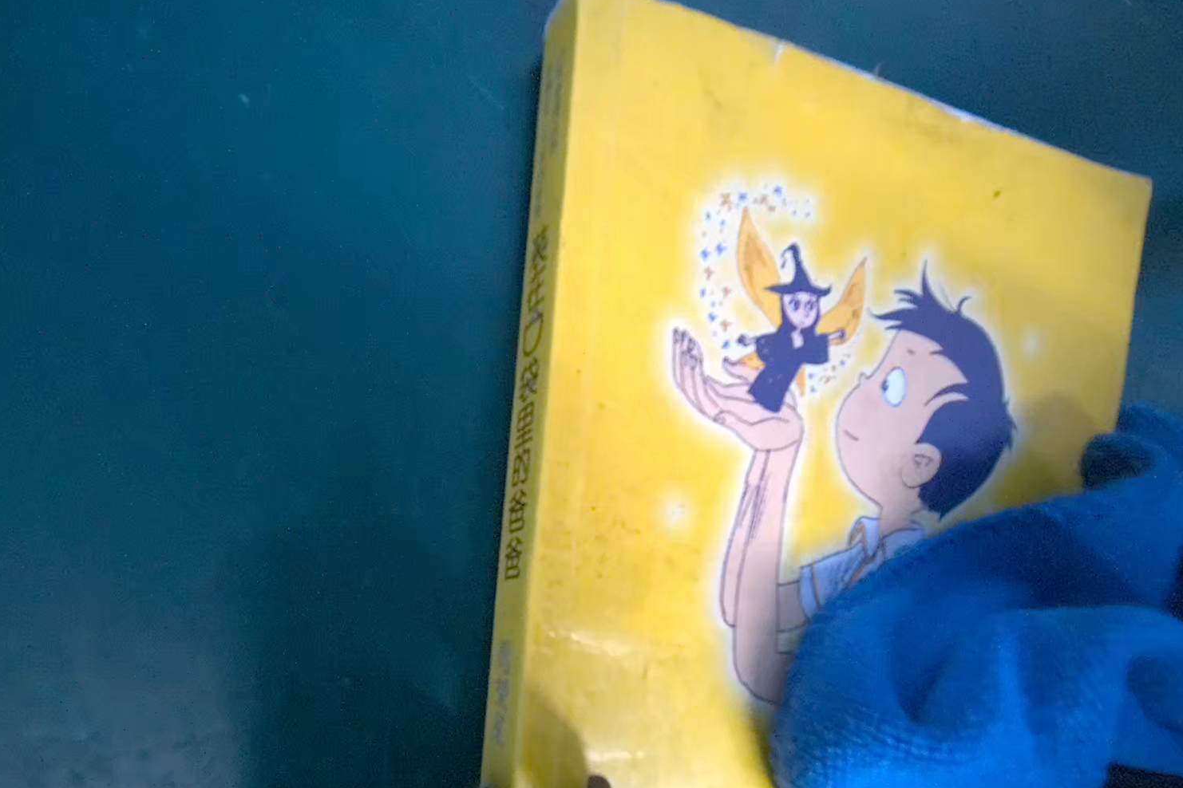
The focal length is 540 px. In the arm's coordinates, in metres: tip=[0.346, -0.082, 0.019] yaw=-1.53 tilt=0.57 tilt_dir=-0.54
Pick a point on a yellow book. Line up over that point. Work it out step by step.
Yellow book: pixel (650, 462)
Going straight down, the gripper lands at: (541, 762)
Offset right in the picture ≈ 0.018 m
Offset up in the picture ≈ 0.049 m
Picture right, in the arm's axes = (cos(yaw), sin(yaw)) = (cos(-1.53), sin(-1.53)) = (0.041, -0.999)
Picture up, in the arm's axes = (-sin(yaw), cos(yaw)) = (0.999, 0.041)
Move = offset right × picture right + offset up × picture up = 0.018 × (0.041, -0.999) + 0.049 × (0.999, 0.041) = (0.050, -0.016) m
New position = tip + move = (0.346, -0.082) + (0.050, -0.016) = (0.396, -0.098) m
Length of the move = √(0.050² + (-0.016)²) = 0.052 m
Lined up before the move (within 0.02 m)? 0.052 ≥ 0.02, so no
